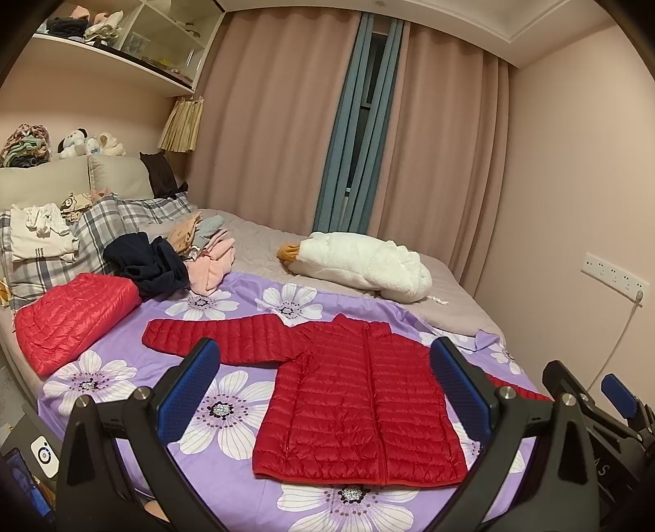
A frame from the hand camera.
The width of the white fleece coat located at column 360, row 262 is 20.5 centimetres.
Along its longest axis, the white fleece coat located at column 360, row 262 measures 57.2 centimetres.
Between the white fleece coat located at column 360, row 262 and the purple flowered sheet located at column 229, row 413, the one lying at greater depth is the white fleece coat.
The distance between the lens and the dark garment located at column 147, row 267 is 64.7 centimetres.
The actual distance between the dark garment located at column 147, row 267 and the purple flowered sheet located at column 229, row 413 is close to 55.2 centimetres.
